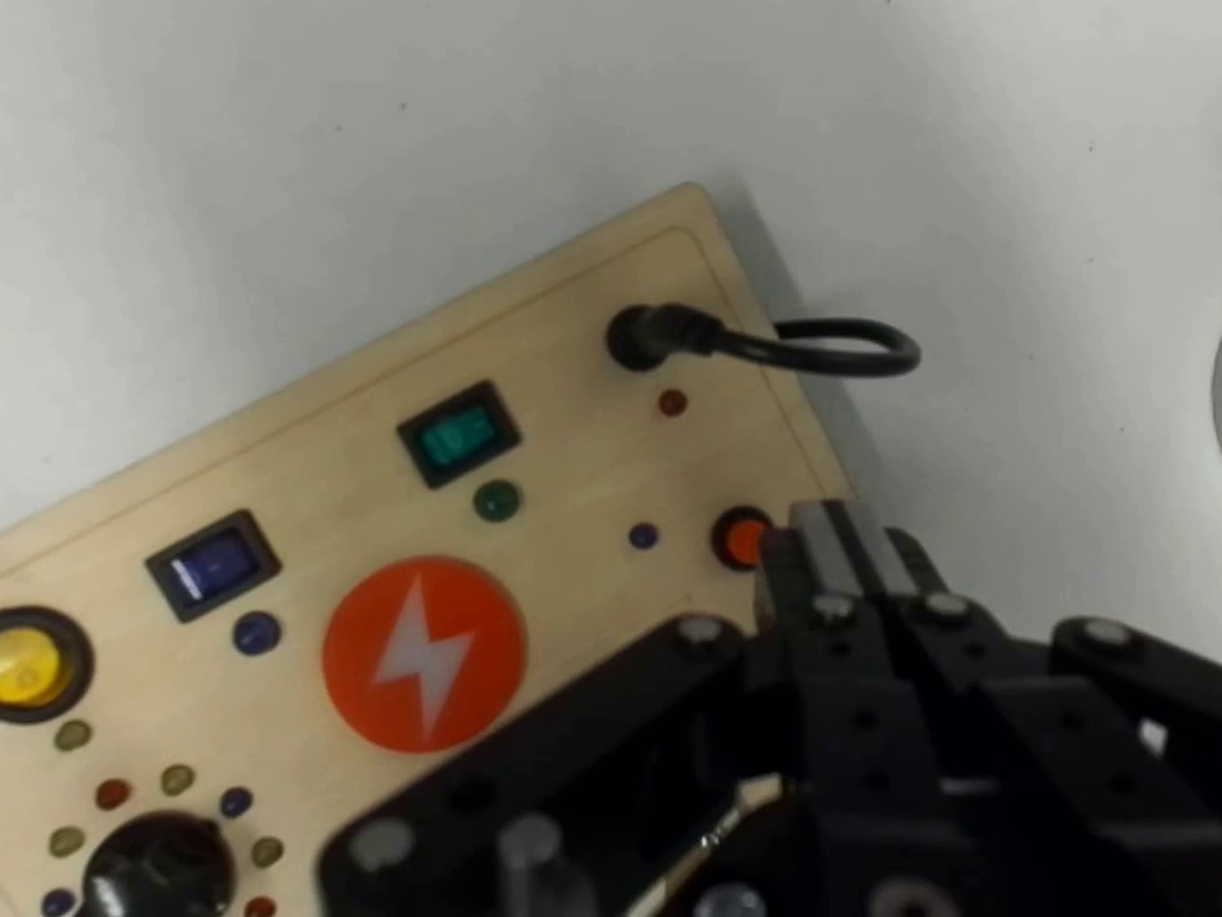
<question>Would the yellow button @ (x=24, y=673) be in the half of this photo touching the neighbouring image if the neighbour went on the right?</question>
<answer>no</answer>
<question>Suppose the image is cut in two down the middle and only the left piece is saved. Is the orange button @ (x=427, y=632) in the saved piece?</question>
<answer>yes</answer>
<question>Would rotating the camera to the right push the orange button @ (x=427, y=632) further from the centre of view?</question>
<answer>yes</answer>
